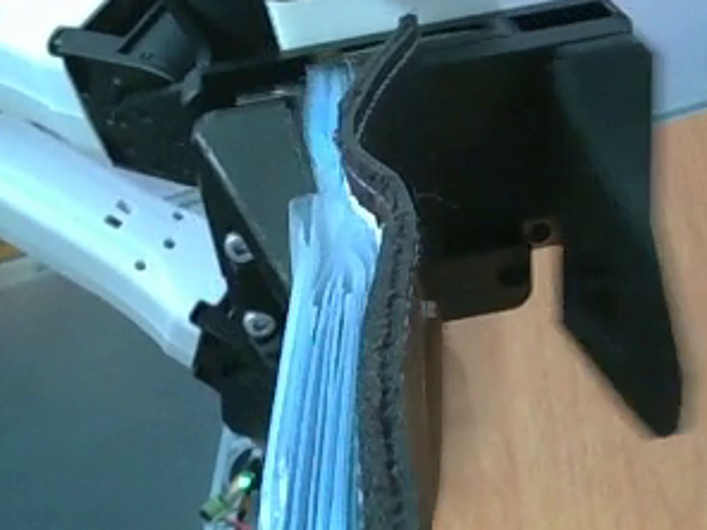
Prompt: What's the depth of the spot at (x=581, y=189) in this frame in cm? Number only.
Response: 18.5

Prompt: Estimate the camera's range to the spot at (x=641, y=101). (in cm) Number only.
Response: 18.4

Prompt: What's the z-distance of the spot at (x=486, y=299) from the camera in cm? Number only.
Response: 22.9

Prompt: how far is the spot at (x=641, y=101) from the spot at (x=586, y=91) in real life
(in cm) Number only.
Response: 1.0

Prompt: From the camera's point of view, is the spot at (x=693, y=1) or the spot at (x=612, y=430) farther away?
Response: spot at (x=693, y=1)

Prompt: does the spot at (x=586, y=91) exceed 9 centimetres in distance from the camera
True or false?
Response: true

